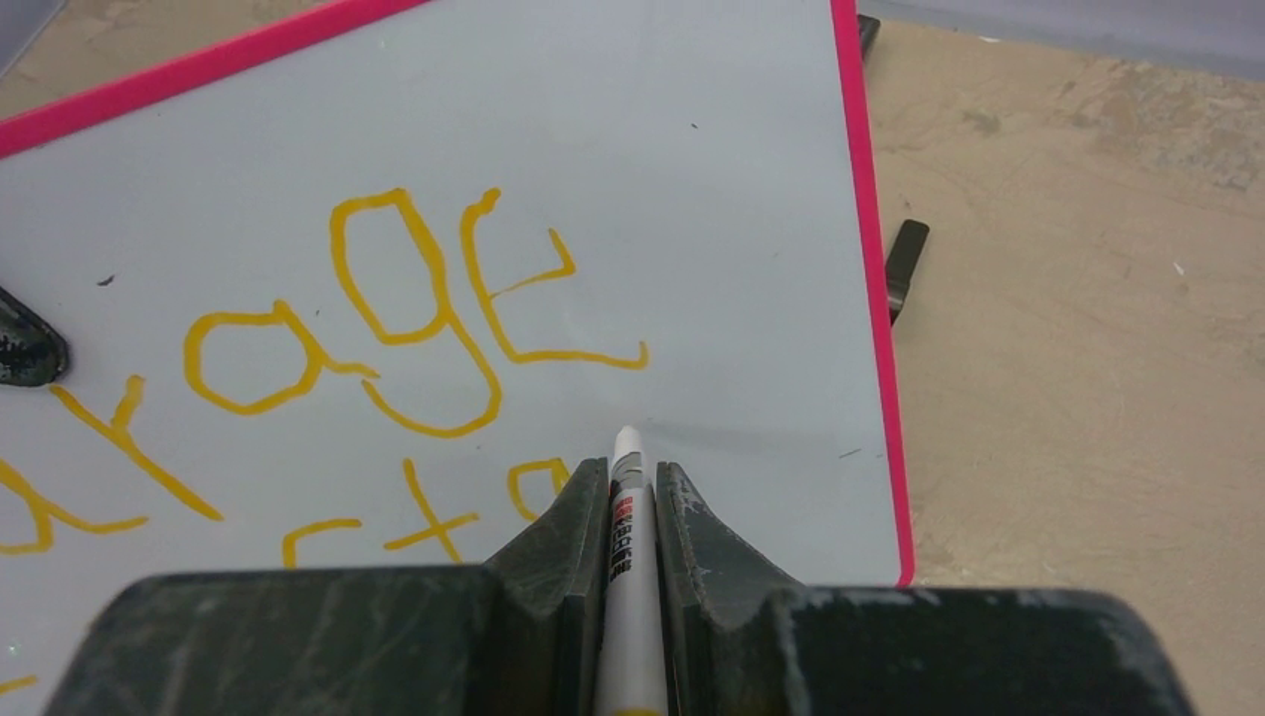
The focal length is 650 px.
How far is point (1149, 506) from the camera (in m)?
0.310
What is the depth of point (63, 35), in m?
0.499
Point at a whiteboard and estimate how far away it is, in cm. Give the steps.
Position in the image: (440, 234)
Edges: (69, 374), (880, 252)
Size in the image = sqrt((880 - 69)**2 + (374 - 252)**2) = 820 px
Physical size ~ 21.3 cm
Distance = focal length * physical size / size in the image = 650 * 21.3 / 820 = 16.9 cm
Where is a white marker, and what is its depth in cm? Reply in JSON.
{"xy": [630, 660], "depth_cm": 8.0}
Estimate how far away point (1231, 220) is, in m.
0.356
